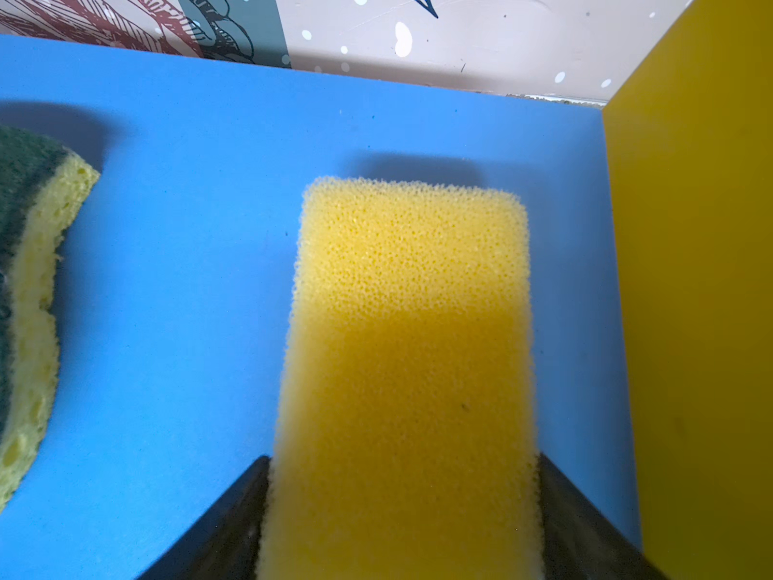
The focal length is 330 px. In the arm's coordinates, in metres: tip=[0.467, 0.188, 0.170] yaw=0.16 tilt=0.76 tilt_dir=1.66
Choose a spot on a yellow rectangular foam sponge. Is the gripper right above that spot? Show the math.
Yellow rectangular foam sponge: pixel (410, 326)
Spot straight below the gripper: (400, 471)
Gap right in the picture ≈ 0.002 m
Gap up in the picture ≈ 0.037 m
Picture right, in the arm's axes = (cos(yaw), sin(yaw)) = (cos(0.16), sin(0.16)) = (0.987, 0.159)
Picture up, in the arm's axes = (-sin(yaw), cos(yaw)) = (-0.159, 0.987)
Move = gap right × picture right + gap up × picture up = 0.002 × (0.987, 0.159) + 0.037 × (-0.159, 0.987) = (-0.004, 0.037) m
Target = tip + move = (0.467, 0.188) + (-0.004, 0.037) = (0.463, 0.225) m
Distance to move = √((-0.004)² + 0.037²) = 0.037 m
Lined up (within 0.02 m)? 0.037 ≥ 0.02, so no
